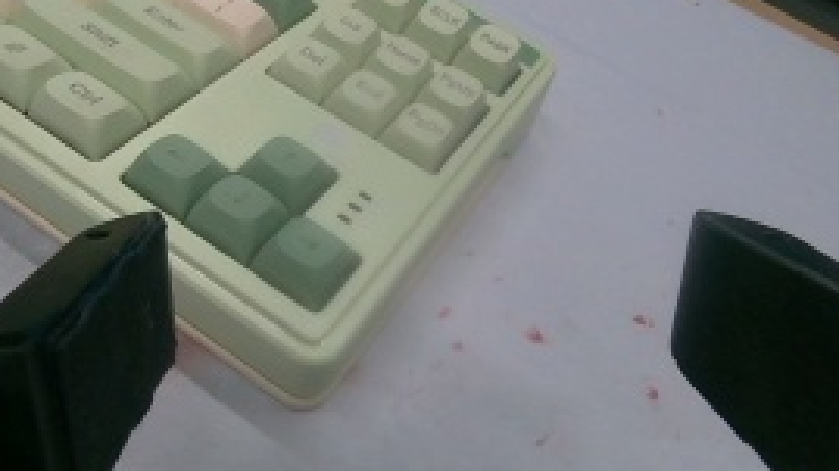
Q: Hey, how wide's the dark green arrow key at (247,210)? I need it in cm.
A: Roughly 1.6 cm.
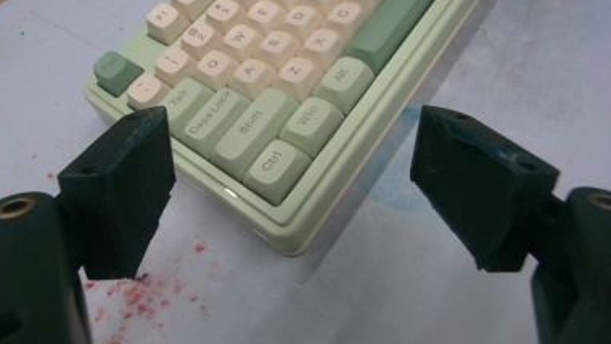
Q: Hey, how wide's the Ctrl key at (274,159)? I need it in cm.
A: Roughly 2.2 cm.
